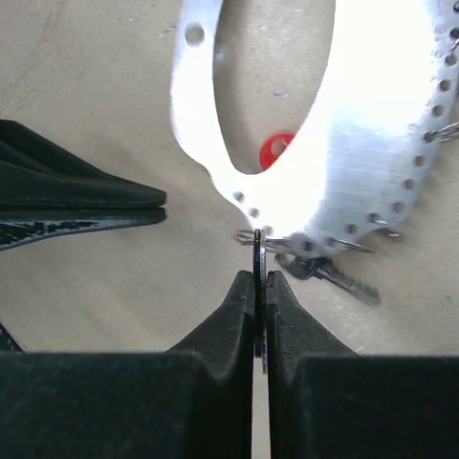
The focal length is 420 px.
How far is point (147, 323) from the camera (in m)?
0.236
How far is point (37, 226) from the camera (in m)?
0.139
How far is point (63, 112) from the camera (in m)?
0.232
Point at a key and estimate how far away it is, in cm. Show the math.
Location: (304, 268)
Edges: (277, 255), (378, 292)
Size in pixels = sqrt((378 - 277)^2 + (292 - 255)^2) = 108 px
Actual size ≈ 4.9 cm
Depth = focal length * actual size / size in pixels = 420 * 4.9 / 108 = 19.1 cm
